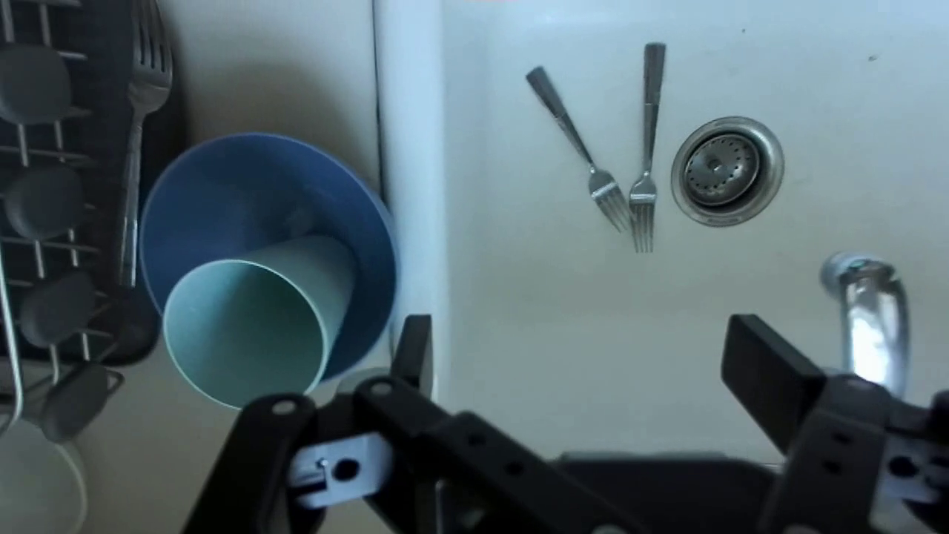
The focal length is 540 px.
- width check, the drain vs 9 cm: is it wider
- Yes.
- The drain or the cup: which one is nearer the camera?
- Comparing how far the drain and the cup are from the camera, the nearer is the cup.
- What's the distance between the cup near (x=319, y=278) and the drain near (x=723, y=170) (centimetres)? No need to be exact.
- The drain lies at a distance from the cup of about 45 cm.
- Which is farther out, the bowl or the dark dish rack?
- Of the bowl and the dark dish rack, the more remote from the camera is the bowl.
